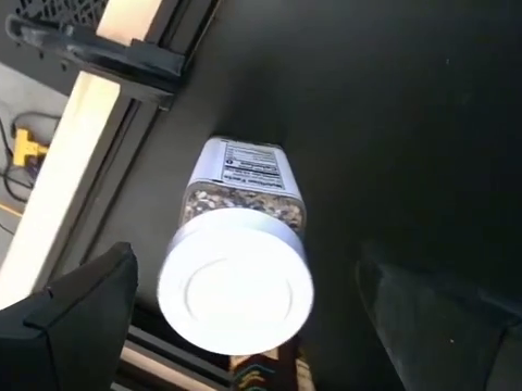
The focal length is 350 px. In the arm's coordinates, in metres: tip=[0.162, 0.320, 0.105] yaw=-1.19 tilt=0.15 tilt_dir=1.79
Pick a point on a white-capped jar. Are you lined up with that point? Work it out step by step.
White-capped jar: at (238, 261)
Spot straight below the gripper: (246, 261)
Error right in the picture: about -0.001 m
Error up in the picture: about 0.009 m
Picture right, in the arm's axes = (cos(yaw), sin(yaw)) = (cos(-1.19), sin(-1.19)) = (0.372, -0.928)
Picture up, in the arm's axes = (-sin(yaw), cos(yaw)) = (0.928, 0.372)
Move = error right * picture right + error up * picture up = -0.001 * (0.372, -0.928) + 0.009 * (0.928, 0.372) = (0.008, 0.004) m
New position = tip + move = (0.162, 0.320) + (0.008, 0.004) = (0.170, 0.324) m
Length of the move = sqrt(0.008^2 + 0.004^2) = 0.009 m
Lined up (within 0.02 m)? 0.009 < 0.02, so yes
